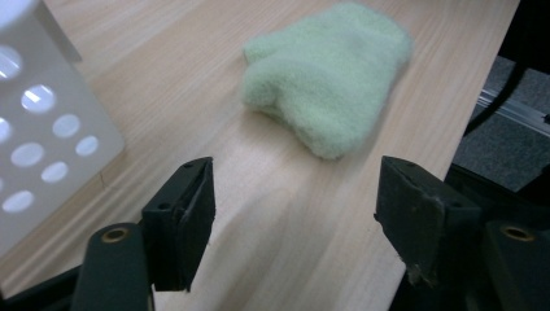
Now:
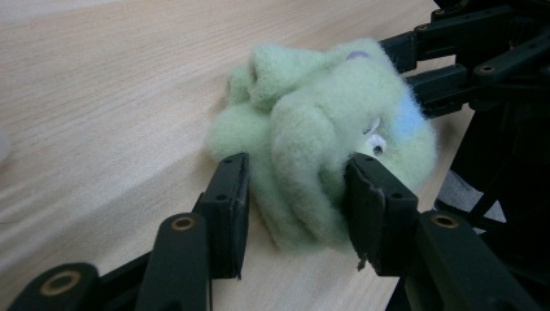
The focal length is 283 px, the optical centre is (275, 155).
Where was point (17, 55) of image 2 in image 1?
[111, 89]
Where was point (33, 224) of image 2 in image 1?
[149, 183]
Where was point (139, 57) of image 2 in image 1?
[180, 63]
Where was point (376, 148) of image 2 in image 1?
moved
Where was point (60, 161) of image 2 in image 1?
[152, 143]
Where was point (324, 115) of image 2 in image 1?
moved
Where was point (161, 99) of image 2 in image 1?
[203, 85]
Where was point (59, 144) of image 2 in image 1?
[148, 134]
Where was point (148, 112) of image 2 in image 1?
[197, 97]
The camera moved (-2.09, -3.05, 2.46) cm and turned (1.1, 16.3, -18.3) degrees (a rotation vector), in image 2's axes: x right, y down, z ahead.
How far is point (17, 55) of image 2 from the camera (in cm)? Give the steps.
Match in image 1: (111, 89)
Lens distortion: small
With the camera's turn undone = (111, 89) rotated by (-1.1, -16.3, 18.3) degrees = (20, 6)
Disparity in y = 6 − 55 = -49 px
Pixels from centre = 6 − 155 = -149 px
Depth = (focal length × move down − pixels from centre × move ahead) / disparity = (283 × (-3.05) − (-149) × 2.46) / (-49) = (-863.15 − (-366.54)) / (-49) = -496.61 / (-49) = 10.1 cm
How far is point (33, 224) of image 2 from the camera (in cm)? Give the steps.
Match in image 1: (149, 183)
Lens distortion: small
With the camera's turn undone = (149, 183) rotated by (-1.1, -16.3, 18.3) degrees = (32, 131)
Disparity in y = 131 − 224 = -93 px
Pixels from centre = 131 − 155 = -24 px
Depth = (focal length × move down − pixels from centre × move ahead) / disparity = (283 × (-3.05) − (-24) × 2.46) / (-93) = (-863.15 − (-59.04)) / (-93) = -804.11 / (-93) = 8.6 cm
